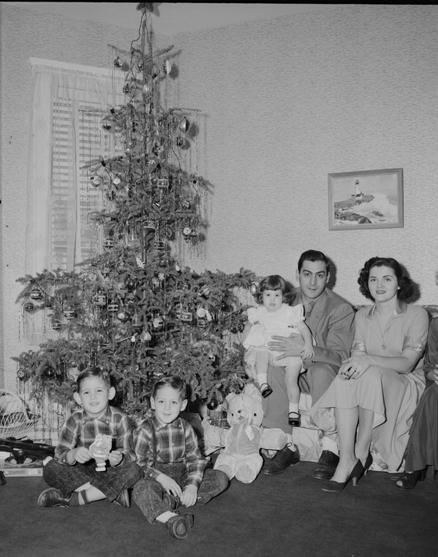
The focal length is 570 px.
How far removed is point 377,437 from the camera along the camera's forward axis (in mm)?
2515

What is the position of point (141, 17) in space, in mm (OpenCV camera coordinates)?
(-368, -1245, 2736)

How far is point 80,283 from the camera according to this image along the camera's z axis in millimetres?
2751

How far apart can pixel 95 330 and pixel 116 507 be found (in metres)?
0.88

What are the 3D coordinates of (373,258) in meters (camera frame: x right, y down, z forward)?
(0.70, -0.09, 2.57)

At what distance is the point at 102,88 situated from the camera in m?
3.31

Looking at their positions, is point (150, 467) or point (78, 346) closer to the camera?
point (150, 467)

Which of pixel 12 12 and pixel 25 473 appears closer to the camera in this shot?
pixel 25 473

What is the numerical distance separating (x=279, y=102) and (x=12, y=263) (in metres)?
1.73

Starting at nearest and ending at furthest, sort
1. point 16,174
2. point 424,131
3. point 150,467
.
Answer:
point 150,467 < point 424,131 < point 16,174

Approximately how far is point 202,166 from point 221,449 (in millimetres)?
1566

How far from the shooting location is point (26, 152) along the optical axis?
3.18m

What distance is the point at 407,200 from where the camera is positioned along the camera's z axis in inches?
107

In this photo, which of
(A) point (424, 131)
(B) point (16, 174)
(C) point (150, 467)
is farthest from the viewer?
(B) point (16, 174)

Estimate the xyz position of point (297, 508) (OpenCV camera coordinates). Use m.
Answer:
(0.30, 0.88, 2.17)

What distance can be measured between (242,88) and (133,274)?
1.28m

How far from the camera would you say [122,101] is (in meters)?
3.34

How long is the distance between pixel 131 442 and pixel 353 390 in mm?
974

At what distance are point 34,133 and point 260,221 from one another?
4.45 ft

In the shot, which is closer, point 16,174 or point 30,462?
point 30,462

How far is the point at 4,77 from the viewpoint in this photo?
3153mm

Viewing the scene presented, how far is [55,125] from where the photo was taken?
323 cm

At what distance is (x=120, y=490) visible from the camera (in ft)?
7.09
